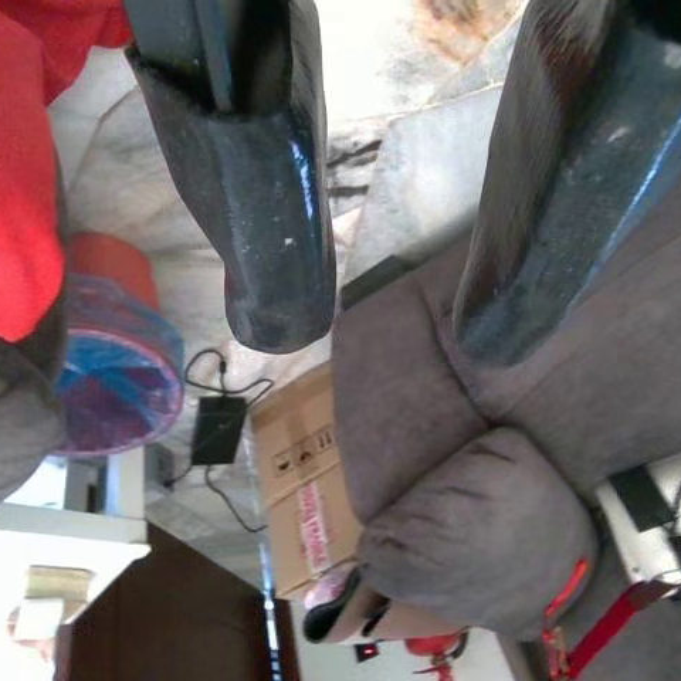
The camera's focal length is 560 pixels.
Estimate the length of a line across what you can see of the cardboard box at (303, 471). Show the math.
Real size ≈ 39.8 cm
Edge pixels: (289, 385), (321, 575)
Size in pixels = √((321 − 289)² + (575 − 385)²) = 193 px
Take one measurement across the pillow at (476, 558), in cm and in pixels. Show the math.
Real size ≈ 26.8 cm
Edge pixels: (421, 606), (565, 482)
Size in pixels = √((565 − 421)² + (606 − 482)²) = 190 px
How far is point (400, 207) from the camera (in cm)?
96.2
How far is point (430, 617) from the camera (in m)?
0.925
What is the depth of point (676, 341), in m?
0.692
